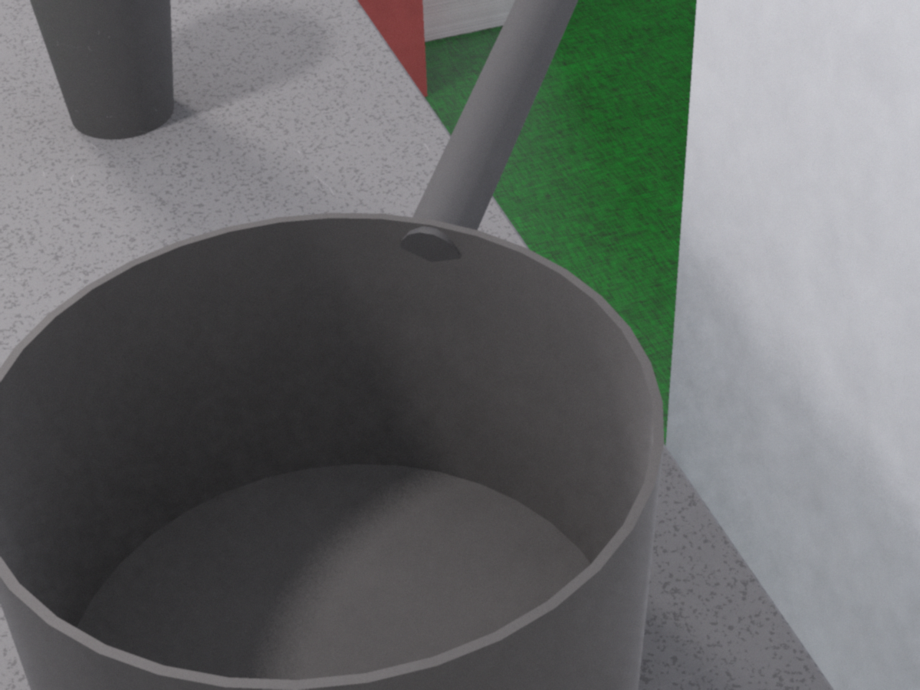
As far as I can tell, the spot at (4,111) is 831 millimeters from the camera.
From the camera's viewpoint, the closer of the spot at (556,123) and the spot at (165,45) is the spot at (165,45).
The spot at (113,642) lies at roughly 558 millimeters from the camera.
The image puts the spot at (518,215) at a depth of 2153 millimeters.
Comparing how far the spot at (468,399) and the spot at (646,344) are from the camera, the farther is the spot at (646,344).
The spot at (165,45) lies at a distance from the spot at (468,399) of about 298 millimeters.
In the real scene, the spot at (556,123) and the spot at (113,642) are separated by 1829 millimeters, point to point.
